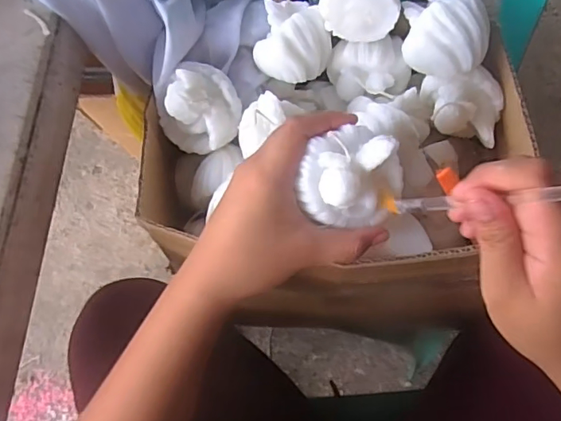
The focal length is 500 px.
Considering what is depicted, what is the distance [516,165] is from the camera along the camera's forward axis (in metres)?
0.209

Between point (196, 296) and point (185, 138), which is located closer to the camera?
point (196, 296)

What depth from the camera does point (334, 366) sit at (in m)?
0.947

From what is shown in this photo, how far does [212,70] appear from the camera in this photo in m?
0.419

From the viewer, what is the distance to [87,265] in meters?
1.095

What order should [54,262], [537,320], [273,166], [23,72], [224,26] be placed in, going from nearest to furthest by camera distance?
[537,320] < [273,166] < [23,72] < [224,26] < [54,262]

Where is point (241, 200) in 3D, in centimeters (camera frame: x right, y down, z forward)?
(-2.3, -0.6, 30.6)

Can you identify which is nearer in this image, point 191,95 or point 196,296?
point 196,296

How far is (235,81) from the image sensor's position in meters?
0.440

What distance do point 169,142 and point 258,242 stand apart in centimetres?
18.4

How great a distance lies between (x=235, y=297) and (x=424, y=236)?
0.151 metres

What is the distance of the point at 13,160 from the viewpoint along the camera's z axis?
1.139 ft

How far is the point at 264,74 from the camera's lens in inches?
17.49

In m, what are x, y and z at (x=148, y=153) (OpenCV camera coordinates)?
(-0.103, -0.045, 0.407)

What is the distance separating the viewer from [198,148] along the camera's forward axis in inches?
17.04

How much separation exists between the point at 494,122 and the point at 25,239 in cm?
36.8

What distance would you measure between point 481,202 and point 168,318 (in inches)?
7.52

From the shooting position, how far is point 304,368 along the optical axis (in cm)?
94.6

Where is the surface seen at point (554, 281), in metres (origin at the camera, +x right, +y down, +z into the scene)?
(0.119, 0.031, 0.211)

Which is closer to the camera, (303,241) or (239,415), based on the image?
(303,241)

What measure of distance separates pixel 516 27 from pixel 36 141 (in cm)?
44.7

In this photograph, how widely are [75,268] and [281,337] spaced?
1.474 feet

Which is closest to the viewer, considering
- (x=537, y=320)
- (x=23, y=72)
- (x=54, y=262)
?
(x=537, y=320)
